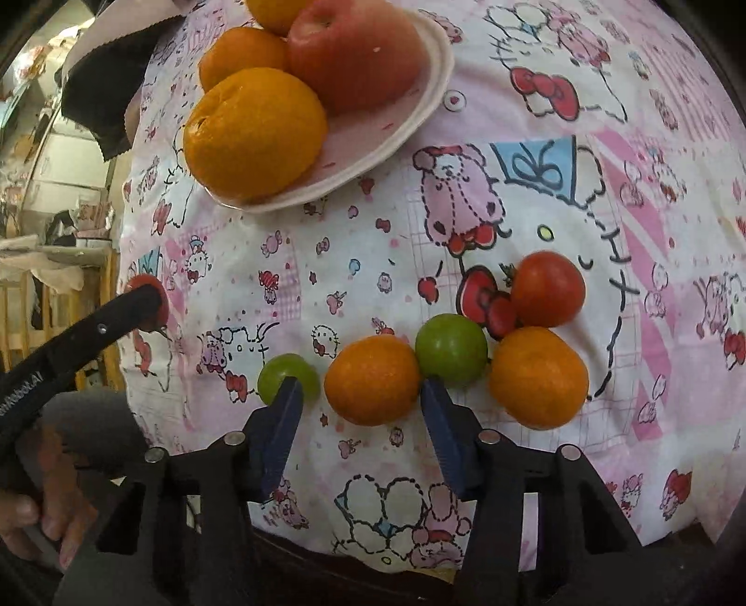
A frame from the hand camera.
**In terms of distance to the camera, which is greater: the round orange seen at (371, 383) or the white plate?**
the white plate

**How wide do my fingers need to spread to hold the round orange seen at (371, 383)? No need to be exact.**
0.04m

